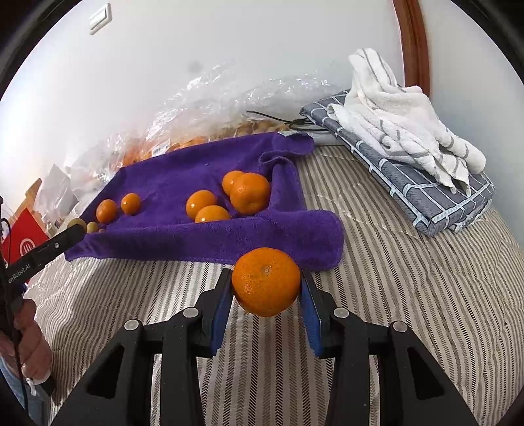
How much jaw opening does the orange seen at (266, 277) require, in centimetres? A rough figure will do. 4 cm.
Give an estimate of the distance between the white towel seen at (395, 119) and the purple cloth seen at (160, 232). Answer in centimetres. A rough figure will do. 28 cm.
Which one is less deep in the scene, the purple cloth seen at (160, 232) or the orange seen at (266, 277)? The orange.
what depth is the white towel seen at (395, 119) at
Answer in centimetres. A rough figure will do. 18 cm.
